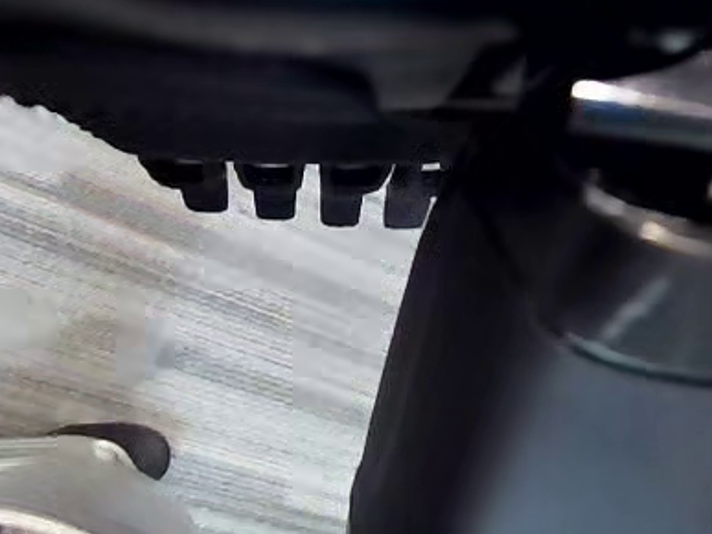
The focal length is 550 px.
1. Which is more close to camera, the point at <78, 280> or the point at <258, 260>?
point at <78, 280>
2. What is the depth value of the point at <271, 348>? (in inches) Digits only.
22.6
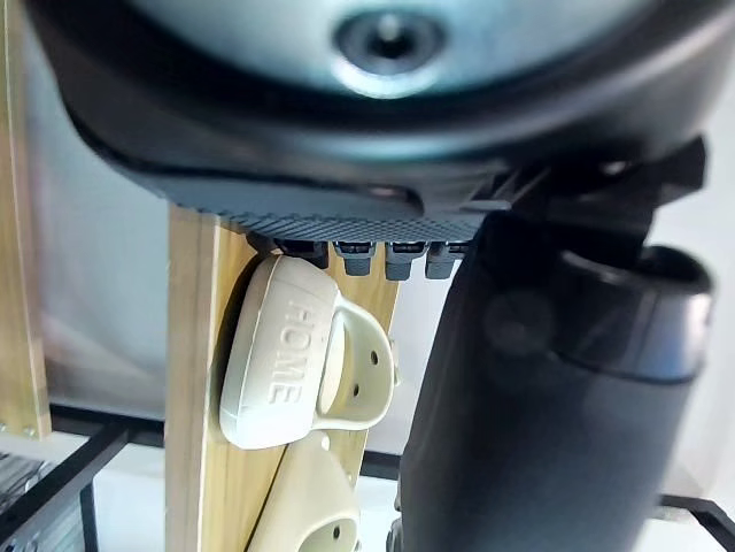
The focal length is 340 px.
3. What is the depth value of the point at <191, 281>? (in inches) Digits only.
3.5
